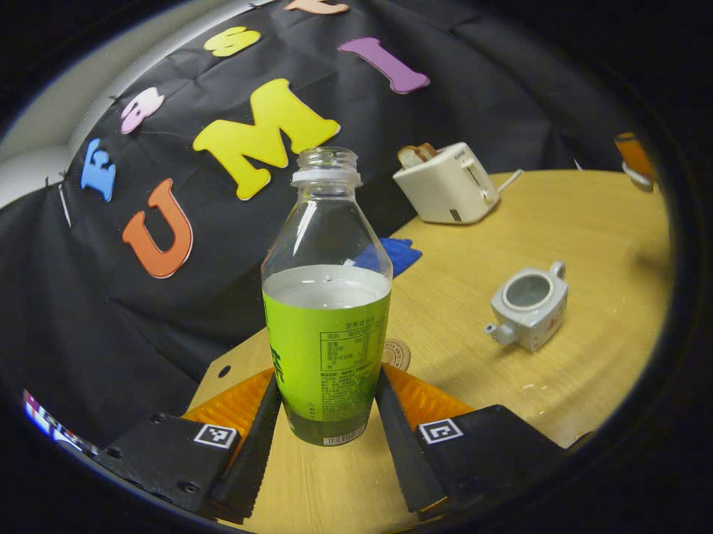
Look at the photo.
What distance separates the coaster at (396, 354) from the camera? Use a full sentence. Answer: The distance between the lens and the coaster at (396, 354) is 11.0 in.
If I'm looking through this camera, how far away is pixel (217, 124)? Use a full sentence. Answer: Pixel (217, 124) appears at a camera distance of 16.9 in.
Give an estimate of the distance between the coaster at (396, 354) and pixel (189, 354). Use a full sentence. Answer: In the real scene, the coaster at (396, 354) and pixel (189, 354) are separated by 28.5 in, point to point.
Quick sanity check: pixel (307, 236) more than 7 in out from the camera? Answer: No
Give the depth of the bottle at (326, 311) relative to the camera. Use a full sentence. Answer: The camera is separated from the bottle at (326, 311) by 3.3 in.
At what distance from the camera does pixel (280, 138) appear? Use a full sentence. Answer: The camera is separated from pixel (280, 138) by 18.4 in.
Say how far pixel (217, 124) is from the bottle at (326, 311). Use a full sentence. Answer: The distance from pixel (217, 124) to the bottle at (326, 311) is 26.1 in.
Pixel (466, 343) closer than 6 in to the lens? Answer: No
